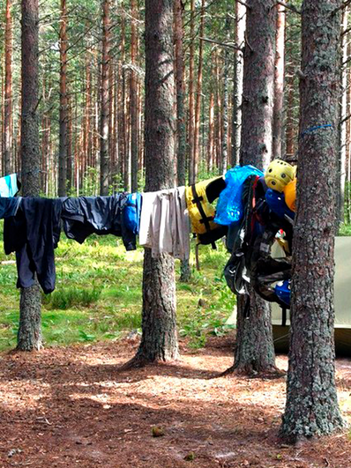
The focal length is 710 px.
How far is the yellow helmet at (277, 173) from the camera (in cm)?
632.4
